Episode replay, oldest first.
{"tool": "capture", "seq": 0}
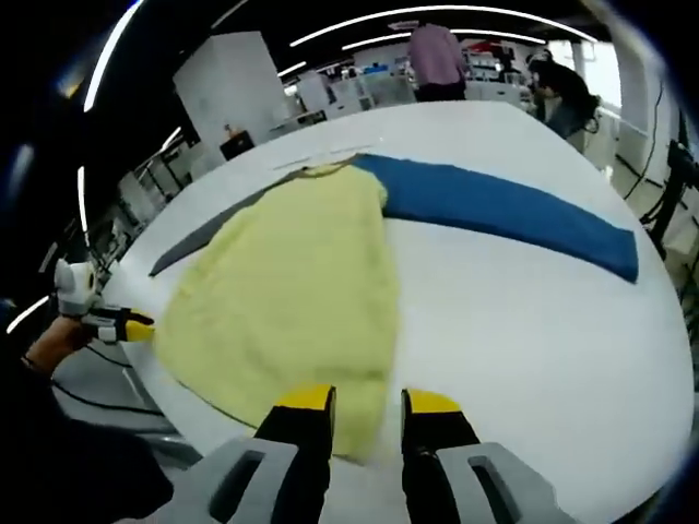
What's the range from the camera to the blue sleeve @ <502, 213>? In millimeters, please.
192 millimetres
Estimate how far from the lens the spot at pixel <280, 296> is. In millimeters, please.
202 millimetres
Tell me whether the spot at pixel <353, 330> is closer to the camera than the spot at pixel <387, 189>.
Yes
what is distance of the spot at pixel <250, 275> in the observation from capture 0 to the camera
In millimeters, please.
237 millimetres
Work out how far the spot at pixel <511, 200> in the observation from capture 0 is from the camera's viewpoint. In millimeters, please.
201 millimetres
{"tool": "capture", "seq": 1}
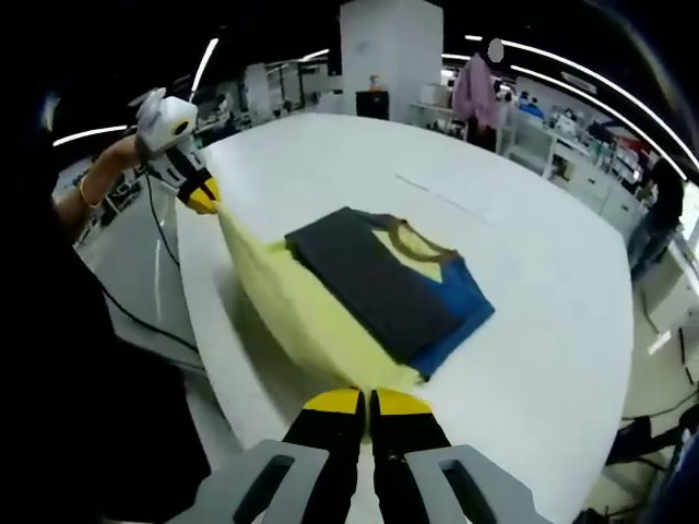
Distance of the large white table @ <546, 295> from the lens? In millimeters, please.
305 millimetres
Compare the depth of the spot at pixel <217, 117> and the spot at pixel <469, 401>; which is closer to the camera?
The spot at pixel <469, 401>
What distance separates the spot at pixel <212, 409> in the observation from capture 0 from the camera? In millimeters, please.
142 millimetres
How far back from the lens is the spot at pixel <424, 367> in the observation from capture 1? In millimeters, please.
242 millimetres
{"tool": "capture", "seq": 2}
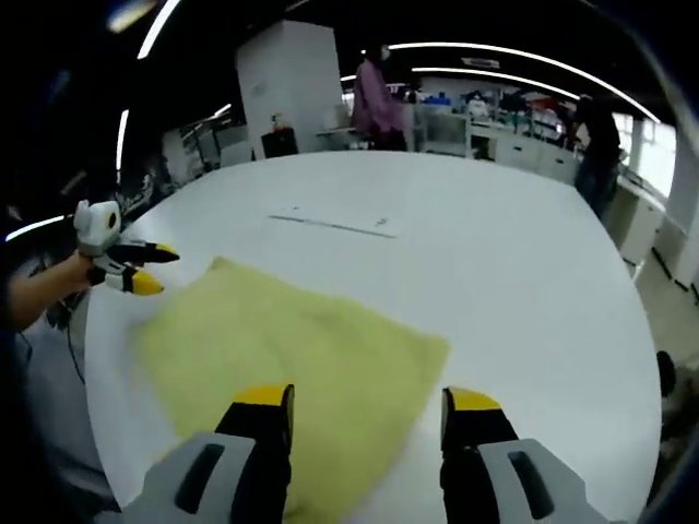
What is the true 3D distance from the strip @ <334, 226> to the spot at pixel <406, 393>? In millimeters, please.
287 millimetres
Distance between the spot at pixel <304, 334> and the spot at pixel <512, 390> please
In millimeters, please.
194 millimetres
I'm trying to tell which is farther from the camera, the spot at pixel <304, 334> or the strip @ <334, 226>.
The strip @ <334, 226>
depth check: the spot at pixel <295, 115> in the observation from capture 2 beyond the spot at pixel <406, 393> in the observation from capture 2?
Yes
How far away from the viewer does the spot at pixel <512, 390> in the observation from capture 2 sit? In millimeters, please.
146 millimetres
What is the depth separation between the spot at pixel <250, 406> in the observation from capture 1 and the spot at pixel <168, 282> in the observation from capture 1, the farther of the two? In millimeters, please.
107 millimetres
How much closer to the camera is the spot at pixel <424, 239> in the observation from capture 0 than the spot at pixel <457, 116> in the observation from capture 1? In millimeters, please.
1216 millimetres
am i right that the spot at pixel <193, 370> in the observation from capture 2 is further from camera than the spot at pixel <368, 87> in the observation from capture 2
No
